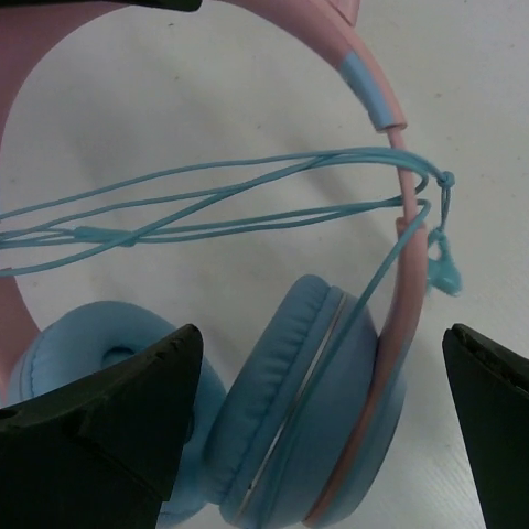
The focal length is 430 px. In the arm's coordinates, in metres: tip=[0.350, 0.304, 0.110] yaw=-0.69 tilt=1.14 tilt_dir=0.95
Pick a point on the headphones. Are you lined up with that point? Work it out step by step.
Headphones: pixel (284, 449)
Where the gripper would land, going straight down: (316, 337)
Offset right in the image ≈ -0.007 m
Offset up in the image ≈ -0.034 m
Image right, in the arm's axes = (cos(yaw), sin(yaw)) = (cos(-0.69), sin(-0.69)) = (0.771, -0.637)
Image up, in the arm's axes = (-sin(yaw), cos(yaw)) = (0.637, 0.771)
Move = offset right · image right + offset up · image up = -0.007 · (0.771, -0.637) + (-0.034) · (0.637, 0.771) = (-0.027, -0.022) m
Target = tip + move = (0.350, 0.304) + (-0.027, -0.022) = (0.323, 0.282) m
Distance to move = √((-0.027)² + (-0.022)²) = 0.035 m
Lined up (within 0.02 m)? 0.035 ≥ 0.02, so no
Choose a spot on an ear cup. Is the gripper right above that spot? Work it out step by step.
Ear cup: pixel (258, 419)
Where the gripper would land, going straight down: (316, 337)
Offset right in the image ≈ -0.015 m
Offset up in the image ≈ -0.026 m
Image right, in the arm's axes = (cos(yaw), sin(yaw)) = (cos(-0.69), sin(-0.69)) = (0.771, -0.637)
Image up, in the arm's axes = (-sin(yaw), cos(yaw)) = (0.637, 0.771)
Move = offset right · image right + offset up · image up = -0.015 · (0.771, -0.637) + (-0.026) · (0.637, 0.771) = (-0.028, -0.010) m
Target = tip + move = (0.350, 0.304) + (-0.028, -0.010) = (0.322, 0.294) m
Distance to move = √((-0.028)² + (-0.010)²) = 0.030 m
Lined up (within 0.02 m)? 0.030 ≥ 0.02, so no
